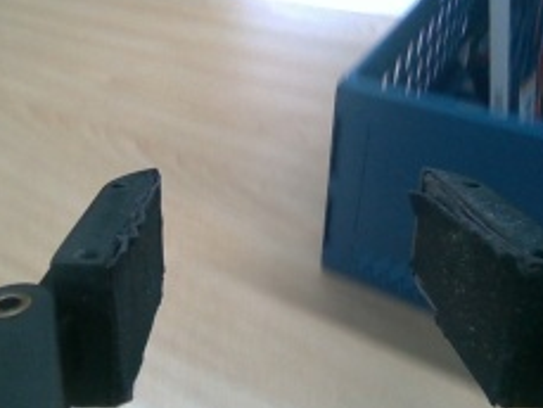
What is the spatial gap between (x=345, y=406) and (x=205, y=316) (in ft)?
0.202

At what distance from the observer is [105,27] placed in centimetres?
43.2

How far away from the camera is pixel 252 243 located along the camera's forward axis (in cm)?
23.5

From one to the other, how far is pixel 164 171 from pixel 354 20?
25.4 centimetres

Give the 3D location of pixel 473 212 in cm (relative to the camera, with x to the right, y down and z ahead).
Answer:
(3.2, 0.1, 8.5)

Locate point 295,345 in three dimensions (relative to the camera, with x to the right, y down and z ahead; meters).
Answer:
(0.009, 0.052, 0.194)

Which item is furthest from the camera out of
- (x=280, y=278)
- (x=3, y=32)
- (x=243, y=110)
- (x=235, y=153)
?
(x=3, y=32)

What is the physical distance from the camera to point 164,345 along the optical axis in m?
0.193

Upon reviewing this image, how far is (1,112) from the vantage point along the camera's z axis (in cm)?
32.0

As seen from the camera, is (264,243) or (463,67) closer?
(264,243)

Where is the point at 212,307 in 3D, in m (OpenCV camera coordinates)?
(-0.024, 0.041, 0.207)

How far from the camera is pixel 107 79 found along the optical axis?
14.04 inches

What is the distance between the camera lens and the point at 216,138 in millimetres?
299

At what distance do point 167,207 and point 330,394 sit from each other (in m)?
0.120

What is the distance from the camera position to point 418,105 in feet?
0.516

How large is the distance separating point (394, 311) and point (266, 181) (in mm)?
96

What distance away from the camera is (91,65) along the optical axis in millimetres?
375

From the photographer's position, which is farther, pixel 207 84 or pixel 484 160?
pixel 207 84

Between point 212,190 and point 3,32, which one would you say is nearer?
point 212,190

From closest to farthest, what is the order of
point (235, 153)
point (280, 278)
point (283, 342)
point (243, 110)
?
point (283, 342) < point (280, 278) < point (235, 153) < point (243, 110)

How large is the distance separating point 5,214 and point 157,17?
26.5 centimetres

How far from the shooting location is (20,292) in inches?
2.64

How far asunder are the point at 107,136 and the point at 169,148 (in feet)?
0.133
